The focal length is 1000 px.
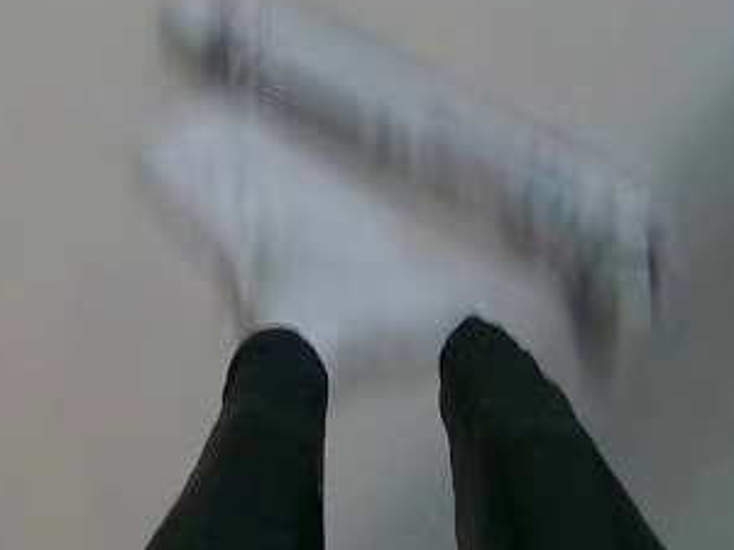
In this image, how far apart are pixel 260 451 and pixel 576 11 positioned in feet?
0.77

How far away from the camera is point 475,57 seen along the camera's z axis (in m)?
0.27

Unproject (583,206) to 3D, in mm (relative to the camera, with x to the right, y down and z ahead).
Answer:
(46, -15, 217)

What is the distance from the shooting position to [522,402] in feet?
0.28

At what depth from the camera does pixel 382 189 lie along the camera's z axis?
0.749 ft

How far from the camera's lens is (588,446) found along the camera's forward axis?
0.08 meters

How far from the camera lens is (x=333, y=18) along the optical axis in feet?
0.89

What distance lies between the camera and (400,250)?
21.0 centimetres

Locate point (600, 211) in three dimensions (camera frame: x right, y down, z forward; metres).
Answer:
(0.050, -0.014, 0.216)

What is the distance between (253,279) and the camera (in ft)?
0.67

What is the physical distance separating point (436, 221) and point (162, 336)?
0.07m

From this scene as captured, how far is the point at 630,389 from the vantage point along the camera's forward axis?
23.4cm

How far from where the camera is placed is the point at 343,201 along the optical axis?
0.737 feet

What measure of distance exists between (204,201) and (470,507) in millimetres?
149

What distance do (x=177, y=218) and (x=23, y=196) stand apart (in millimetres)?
36

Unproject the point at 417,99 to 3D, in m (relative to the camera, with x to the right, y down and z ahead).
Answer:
(0.011, -0.041, 0.231)

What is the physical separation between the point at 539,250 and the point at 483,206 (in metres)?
0.02
